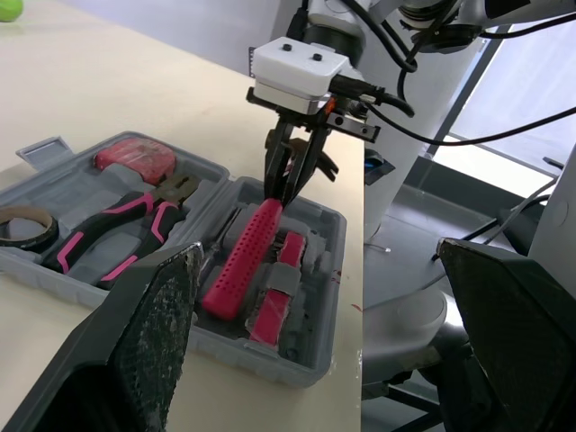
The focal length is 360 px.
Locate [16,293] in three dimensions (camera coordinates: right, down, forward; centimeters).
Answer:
(-15.9, 4.5, 20.1)

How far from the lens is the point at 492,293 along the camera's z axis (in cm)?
7.8

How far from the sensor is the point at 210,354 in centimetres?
20.5

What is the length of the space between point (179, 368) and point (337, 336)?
0.179 meters

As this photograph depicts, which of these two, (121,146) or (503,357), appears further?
(121,146)

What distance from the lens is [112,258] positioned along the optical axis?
9.14 inches

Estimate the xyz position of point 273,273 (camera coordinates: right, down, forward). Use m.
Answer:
(-0.013, 0.040, 0.253)

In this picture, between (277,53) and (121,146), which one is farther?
(121,146)

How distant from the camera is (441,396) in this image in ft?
1.236

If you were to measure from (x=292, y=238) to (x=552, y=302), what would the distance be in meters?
0.233

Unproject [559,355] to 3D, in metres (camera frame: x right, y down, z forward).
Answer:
(0.046, 0.024, 0.060)

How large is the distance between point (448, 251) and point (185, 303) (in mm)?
74

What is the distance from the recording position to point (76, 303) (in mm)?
207

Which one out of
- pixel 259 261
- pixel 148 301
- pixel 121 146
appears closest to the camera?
pixel 148 301

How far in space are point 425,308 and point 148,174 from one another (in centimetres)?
31.8

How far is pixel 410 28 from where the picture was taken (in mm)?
326

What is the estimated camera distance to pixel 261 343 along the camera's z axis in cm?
20.6

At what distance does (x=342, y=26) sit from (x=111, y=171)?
215 millimetres

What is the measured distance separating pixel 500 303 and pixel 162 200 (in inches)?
10.02

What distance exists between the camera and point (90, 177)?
0.295m

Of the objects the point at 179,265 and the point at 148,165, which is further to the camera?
the point at 148,165

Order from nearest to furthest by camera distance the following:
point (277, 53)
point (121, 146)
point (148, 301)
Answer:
point (148, 301) < point (277, 53) < point (121, 146)

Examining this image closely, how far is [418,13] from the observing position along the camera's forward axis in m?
0.297
